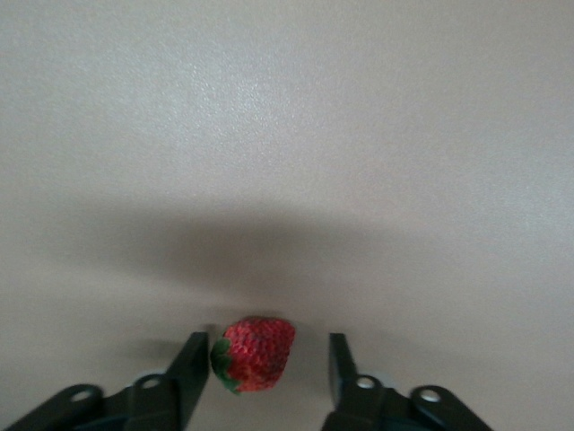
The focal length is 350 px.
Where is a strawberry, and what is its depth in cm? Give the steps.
Pixel: (249, 355)
Edges: (216, 343), (285, 364)
Size in pixels = √((285 - 216)² + (364 - 343)²) = 72 px
Actual size ≈ 3.1 cm
Depth = focal length × actual size / size in pixels = 350 × 3.1 / 72 = 15.1 cm
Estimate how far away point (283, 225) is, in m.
0.159
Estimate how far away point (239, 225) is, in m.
0.157
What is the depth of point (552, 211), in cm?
17.5
